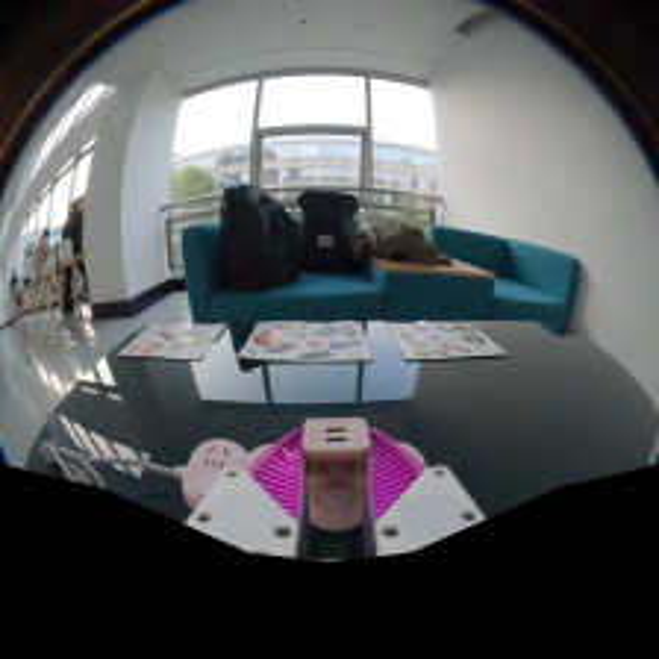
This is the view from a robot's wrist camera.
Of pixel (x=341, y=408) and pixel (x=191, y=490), pixel (x=191, y=490) is higher.
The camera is 7.9 inches above the table.
